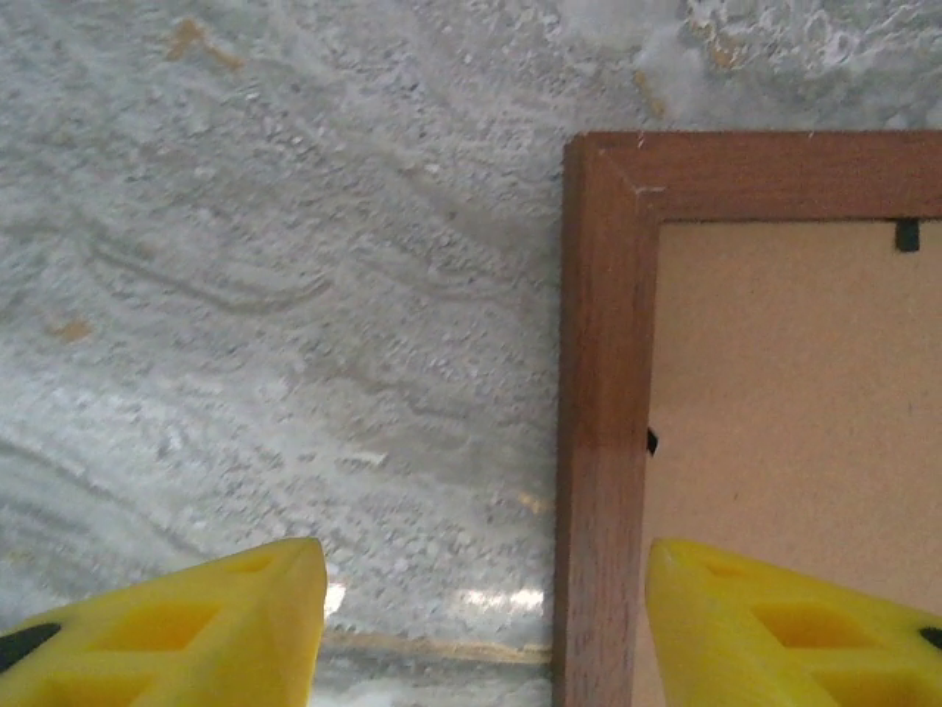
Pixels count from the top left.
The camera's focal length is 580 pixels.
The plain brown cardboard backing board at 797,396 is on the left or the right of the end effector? Easy: right.
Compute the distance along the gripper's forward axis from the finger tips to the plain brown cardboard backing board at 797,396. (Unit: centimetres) 4.3 centimetres along the approach axis.
